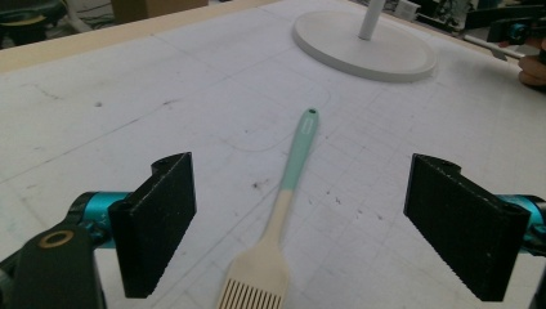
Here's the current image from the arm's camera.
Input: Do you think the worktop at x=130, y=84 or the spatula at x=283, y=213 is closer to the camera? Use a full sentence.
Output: Comparing the worktop at x=130, y=84 with the spatula at x=283, y=213, the nearer to the camera is the spatula.
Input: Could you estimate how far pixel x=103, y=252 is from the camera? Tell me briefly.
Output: From the lens, pixel x=103, y=252 is about 5.7 inches away.
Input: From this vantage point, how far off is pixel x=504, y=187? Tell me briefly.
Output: In camera coordinates, pixel x=504, y=187 has a depth of 9.3 inches.
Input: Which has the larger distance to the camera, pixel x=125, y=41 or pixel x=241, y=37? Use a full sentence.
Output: Comparing pixel x=241, y=37 and pixel x=125, y=41, the more distant object is pixel x=241, y=37.
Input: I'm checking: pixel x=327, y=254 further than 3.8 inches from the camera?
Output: Yes
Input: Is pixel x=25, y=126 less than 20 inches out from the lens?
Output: Yes
